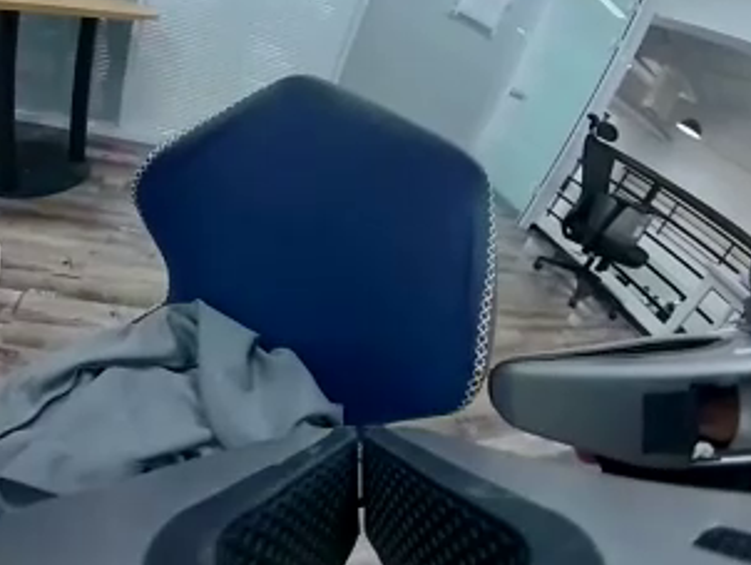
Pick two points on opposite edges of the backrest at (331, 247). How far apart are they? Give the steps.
Real size ≈ 31.0 cm
Edges: (266, 344), (414, 126)
Apparent size = √((414 - 266)² + (344 - 126)²) = 263 px
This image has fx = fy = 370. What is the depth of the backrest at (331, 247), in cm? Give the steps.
Depth = focal length · real size / apparent size = 370 · 31.0 / 263 = 43.6 cm
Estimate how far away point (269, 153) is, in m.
0.412
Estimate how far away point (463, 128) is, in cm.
244.0
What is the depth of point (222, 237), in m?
0.440
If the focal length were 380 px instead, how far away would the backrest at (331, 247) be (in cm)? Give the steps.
Depth = focal length · real size / apparent size = 380 · 31.0 / 263 = 44.8 cm
